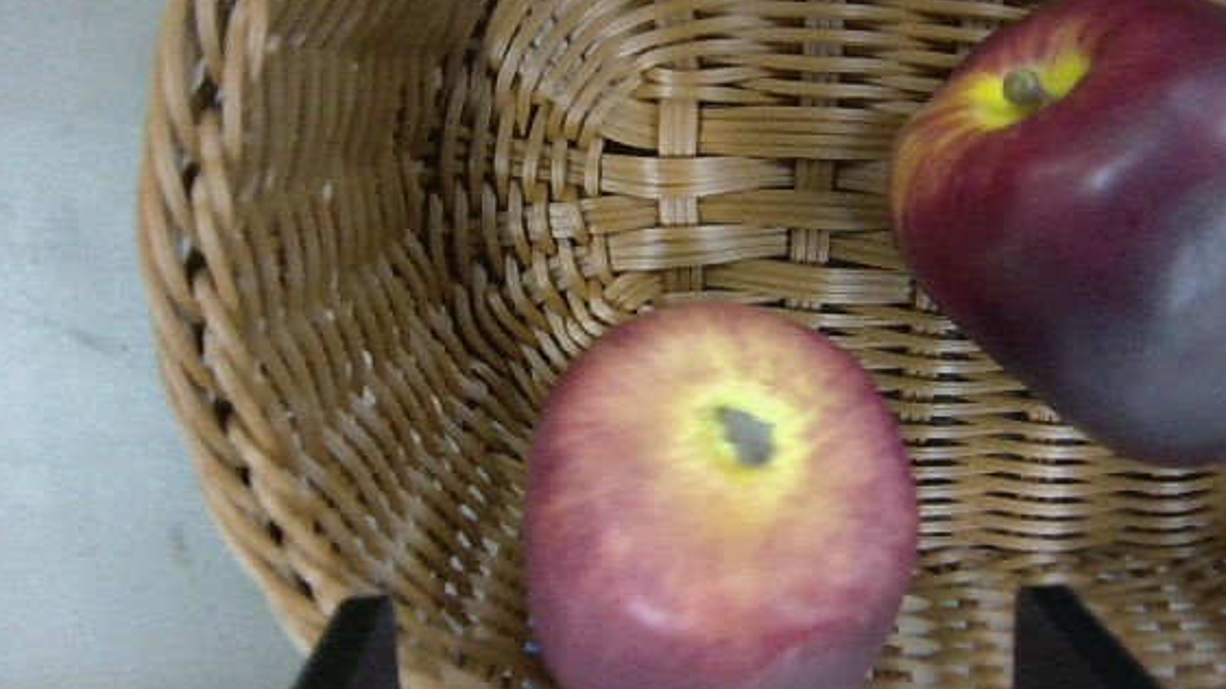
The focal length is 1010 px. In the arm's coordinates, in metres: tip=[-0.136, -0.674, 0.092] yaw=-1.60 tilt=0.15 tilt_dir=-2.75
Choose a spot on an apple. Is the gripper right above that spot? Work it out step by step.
Apple: at (718, 517)
Going straight down, the gripper lands at: (699, 614)
Error right in the image ~ 0.005 m
Error up in the image ~ 0.013 m
Image right, in the arm's axes = (cos(yaw), sin(yaw)) = (cos(-1.60), sin(-1.60)) = (-0.029, -1.000)
Image up, in the arm's axes = (-sin(yaw), cos(yaw)) = (1.000, -0.029)
Move = error right * image right + error up * image up = 0.005 * (-0.029, -1.000) + 0.013 * (1.000, -0.029) = (0.013, -0.005) m
Target = tip + move = (-0.136, -0.674) + (0.013, -0.005) = (-0.123, -0.679) m
Length of the move = sqrt(0.013**2 + (-0.005)**2) = 0.014 m
Lined up (within 0.02 m)? 0.014 < 0.02, so yes
